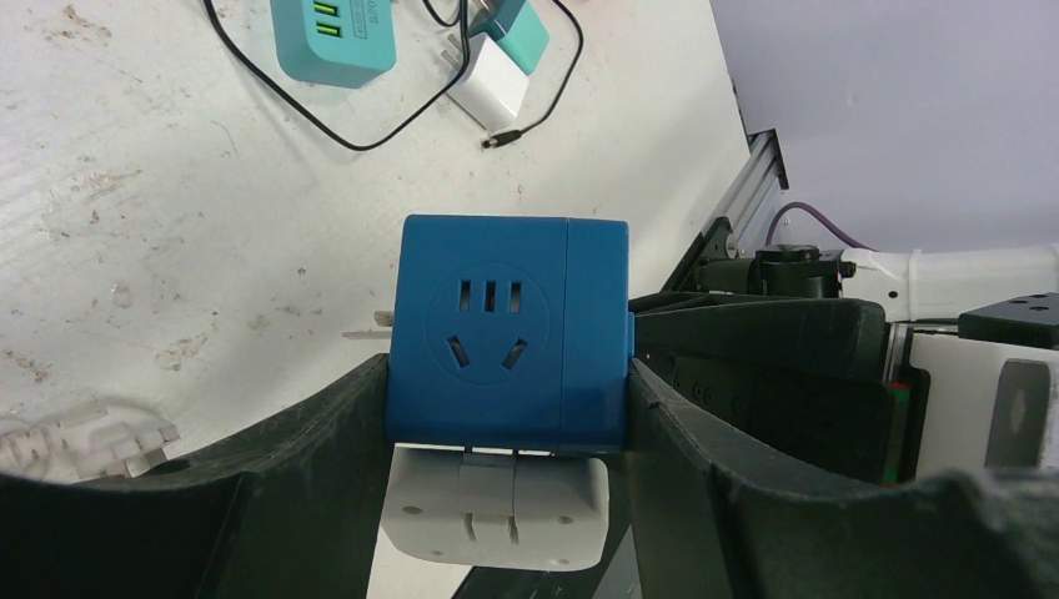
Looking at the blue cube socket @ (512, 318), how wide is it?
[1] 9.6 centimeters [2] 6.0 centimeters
[2]
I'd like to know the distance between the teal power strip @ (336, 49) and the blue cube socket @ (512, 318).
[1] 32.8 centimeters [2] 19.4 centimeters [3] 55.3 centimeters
[2]
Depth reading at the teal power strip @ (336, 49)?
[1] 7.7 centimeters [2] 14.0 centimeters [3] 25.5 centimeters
[3]
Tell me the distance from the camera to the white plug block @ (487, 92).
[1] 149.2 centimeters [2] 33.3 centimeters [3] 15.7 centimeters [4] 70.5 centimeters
[2]
